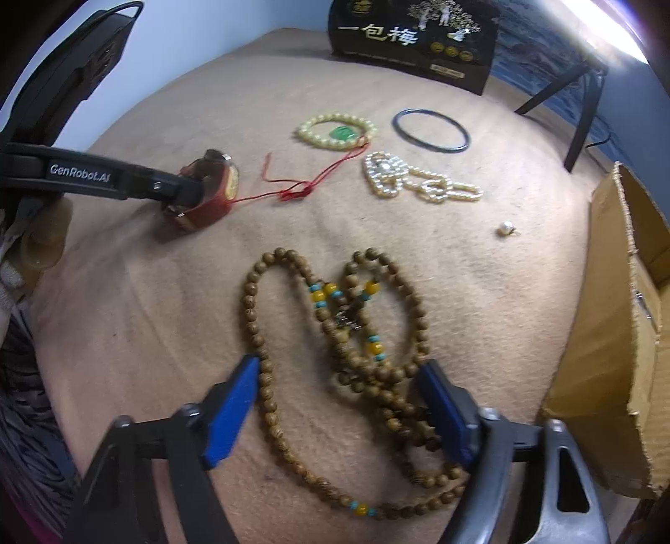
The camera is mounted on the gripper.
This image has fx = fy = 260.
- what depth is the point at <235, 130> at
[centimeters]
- 19.1 cm
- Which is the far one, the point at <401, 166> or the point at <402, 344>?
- The point at <401, 166>
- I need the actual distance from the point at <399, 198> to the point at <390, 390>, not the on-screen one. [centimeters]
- 11.7 cm
